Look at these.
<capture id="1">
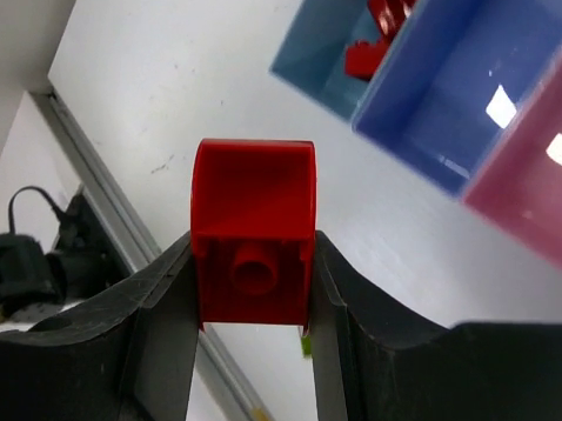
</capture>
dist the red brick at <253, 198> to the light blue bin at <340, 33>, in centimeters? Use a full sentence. The distance separating the red brick at <253, 198> and the light blue bin at <340, 33> is roughly 24.4 centimeters.
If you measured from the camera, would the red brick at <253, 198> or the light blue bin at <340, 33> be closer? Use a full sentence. Measured from the camera, the closer of the red brick at <253, 198> and the light blue bin at <340, 33> is the red brick.
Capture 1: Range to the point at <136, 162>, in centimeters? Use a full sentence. The point at <136, 162> is at a depth of 51.2 centimeters.
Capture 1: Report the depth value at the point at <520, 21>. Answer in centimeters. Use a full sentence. The point at <520, 21> lies at roughly 27.4 centimeters from the camera.
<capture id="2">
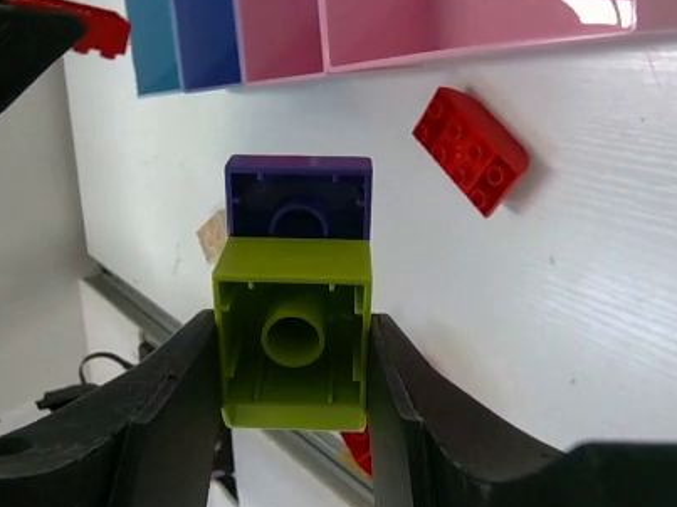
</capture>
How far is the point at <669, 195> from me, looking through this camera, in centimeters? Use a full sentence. From the viewpoint of this photo, the point at <669, 195> is 27.3 centimeters away.
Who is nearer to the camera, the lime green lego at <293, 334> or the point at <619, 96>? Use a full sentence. Between the lime green lego at <293, 334> and the point at <619, 96>, the one closer to the camera is the lime green lego at <293, 334>.
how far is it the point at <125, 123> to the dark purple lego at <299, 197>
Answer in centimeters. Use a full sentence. Measured point to point, the point at <125, 123> and the dark purple lego at <299, 197> are 59.8 centimeters apart.
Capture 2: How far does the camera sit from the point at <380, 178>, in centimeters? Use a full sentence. In camera coordinates, the point at <380, 178> has a depth of 40.6 centimeters.
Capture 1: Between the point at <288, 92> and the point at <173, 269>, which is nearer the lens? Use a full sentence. Looking at the point at <173, 269> and the point at <288, 92>, what sits nearer the lens is the point at <173, 269>.
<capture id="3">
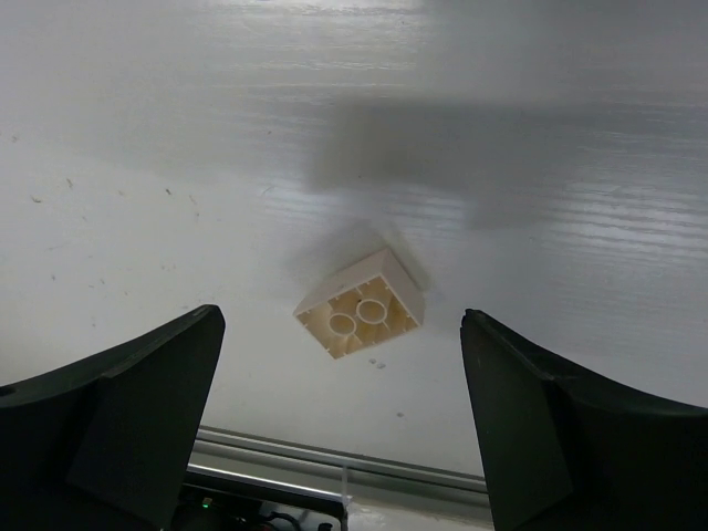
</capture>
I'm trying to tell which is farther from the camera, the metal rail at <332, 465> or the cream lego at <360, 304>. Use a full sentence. Depth comparison of the metal rail at <332, 465> and the cream lego at <360, 304>: the farther is the metal rail.
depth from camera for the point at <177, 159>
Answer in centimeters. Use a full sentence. From the viewpoint of this photo, the point at <177, 159> is 18.6 centimeters away.
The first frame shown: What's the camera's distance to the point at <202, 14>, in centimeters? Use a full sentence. As far as I can tell, the point at <202, 14> is 43.4 centimeters from the camera.
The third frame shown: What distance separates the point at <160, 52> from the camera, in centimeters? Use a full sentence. Seen from the camera, the point at <160, 52> lies at a depth of 16.2 centimeters.
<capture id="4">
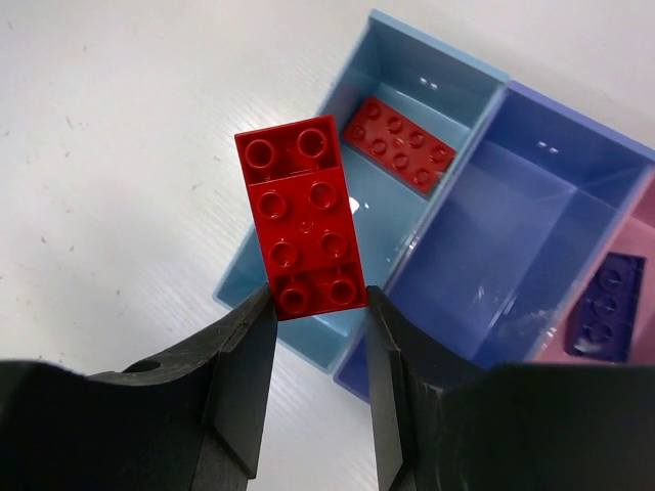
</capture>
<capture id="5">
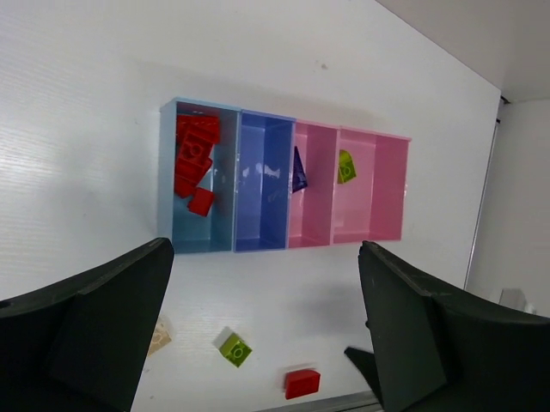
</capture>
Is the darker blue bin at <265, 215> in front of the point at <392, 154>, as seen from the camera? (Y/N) Y
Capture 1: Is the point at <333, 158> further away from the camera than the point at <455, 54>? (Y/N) Y
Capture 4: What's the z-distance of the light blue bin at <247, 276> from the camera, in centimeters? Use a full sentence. The depth of the light blue bin at <247, 276> is 22.9 centimeters.
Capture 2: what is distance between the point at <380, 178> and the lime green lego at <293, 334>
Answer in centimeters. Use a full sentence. The distance of the point at <380, 178> from the lime green lego at <293, 334> is about 27.5 centimeters.
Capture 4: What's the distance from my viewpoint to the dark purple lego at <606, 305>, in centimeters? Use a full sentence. The z-distance from the camera to the dark purple lego at <606, 305> is 23.2 centimeters.
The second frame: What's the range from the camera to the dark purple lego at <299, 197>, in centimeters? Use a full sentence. The dark purple lego at <299, 197> appears at a camera distance of 14.4 centimeters.
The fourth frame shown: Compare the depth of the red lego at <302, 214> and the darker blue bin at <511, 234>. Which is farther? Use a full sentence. For the red lego at <302, 214> versus the darker blue bin at <511, 234>, the deeper object is the darker blue bin.
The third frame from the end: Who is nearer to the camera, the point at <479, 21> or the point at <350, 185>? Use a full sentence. Weighing the point at <479, 21> against the point at <350, 185> for camera distance, the nearer is the point at <479, 21>.
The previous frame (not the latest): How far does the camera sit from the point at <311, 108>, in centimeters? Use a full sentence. The point at <311, 108> lies at roughly 27.4 centimeters from the camera.
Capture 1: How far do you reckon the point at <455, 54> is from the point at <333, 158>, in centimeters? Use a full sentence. The point at <455, 54> and the point at <333, 158> sit about 11.5 centimeters from each other.
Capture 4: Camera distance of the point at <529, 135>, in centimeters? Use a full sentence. The point at <529, 135> appears at a camera distance of 21.6 centimeters.
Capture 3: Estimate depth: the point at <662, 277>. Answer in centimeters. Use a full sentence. The camera is separated from the point at <662, 277> by 17.0 centimeters.
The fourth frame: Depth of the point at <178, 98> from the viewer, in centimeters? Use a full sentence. The distance from the camera to the point at <178, 98> comes out to 29.0 centimeters.
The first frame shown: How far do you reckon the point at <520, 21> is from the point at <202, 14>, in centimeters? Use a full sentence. The distance from the point at <520, 21> to the point at <202, 14> is 28.3 centimeters.
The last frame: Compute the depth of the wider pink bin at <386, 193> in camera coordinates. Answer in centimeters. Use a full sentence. The distance between the lens and the wider pink bin at <386, 193> is 57.2 centimeters.
